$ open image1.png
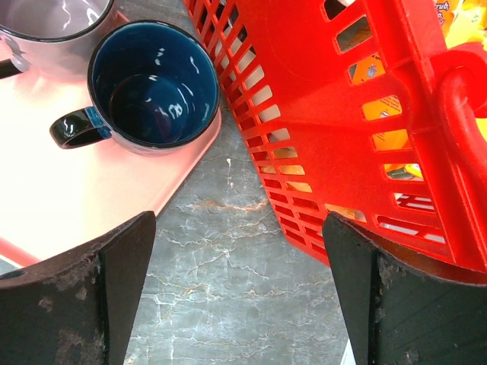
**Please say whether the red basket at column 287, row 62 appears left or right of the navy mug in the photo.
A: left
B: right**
B

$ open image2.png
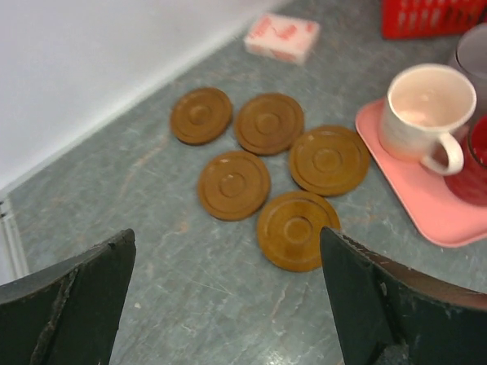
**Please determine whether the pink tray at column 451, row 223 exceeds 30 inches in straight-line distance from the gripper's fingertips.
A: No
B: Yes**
A

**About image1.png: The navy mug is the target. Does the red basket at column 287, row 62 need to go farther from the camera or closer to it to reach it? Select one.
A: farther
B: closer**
A

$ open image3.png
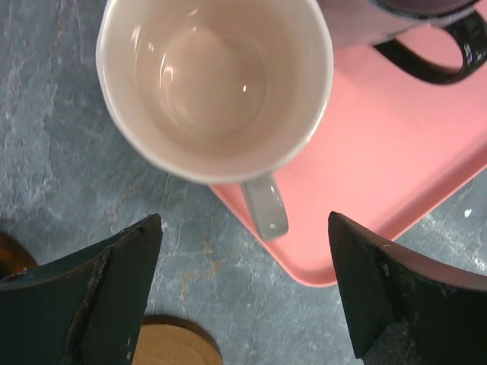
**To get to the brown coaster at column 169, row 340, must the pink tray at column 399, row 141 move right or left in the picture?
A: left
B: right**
A

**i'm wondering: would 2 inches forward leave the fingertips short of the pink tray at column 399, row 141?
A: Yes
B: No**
A

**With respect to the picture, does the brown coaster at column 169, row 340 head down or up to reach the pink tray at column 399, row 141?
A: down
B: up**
B

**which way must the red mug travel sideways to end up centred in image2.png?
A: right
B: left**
B

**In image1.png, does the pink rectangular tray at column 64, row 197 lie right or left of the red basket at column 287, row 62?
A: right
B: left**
B

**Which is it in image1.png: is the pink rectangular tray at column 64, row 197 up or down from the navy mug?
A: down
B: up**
A

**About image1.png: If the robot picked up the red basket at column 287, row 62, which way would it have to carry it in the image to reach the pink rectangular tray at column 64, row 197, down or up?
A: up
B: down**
B

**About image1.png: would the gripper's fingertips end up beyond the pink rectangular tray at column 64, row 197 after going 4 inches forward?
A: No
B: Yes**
B

